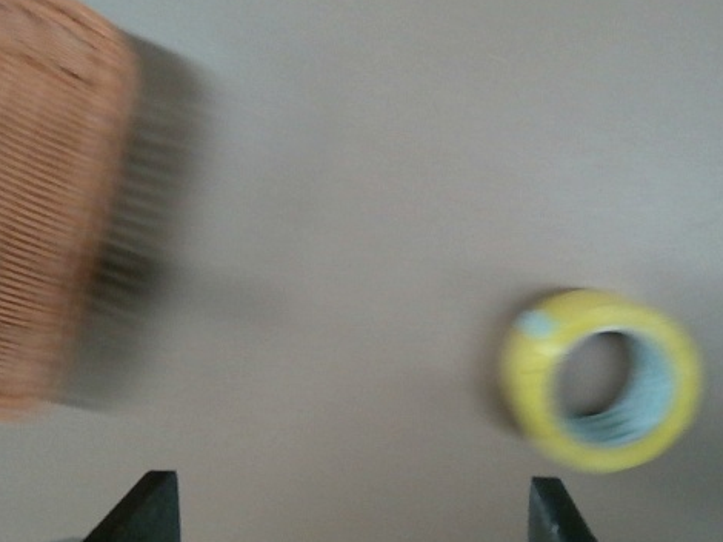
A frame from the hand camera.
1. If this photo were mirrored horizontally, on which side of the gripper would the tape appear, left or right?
left
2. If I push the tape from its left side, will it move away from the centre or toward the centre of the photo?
away from the centre
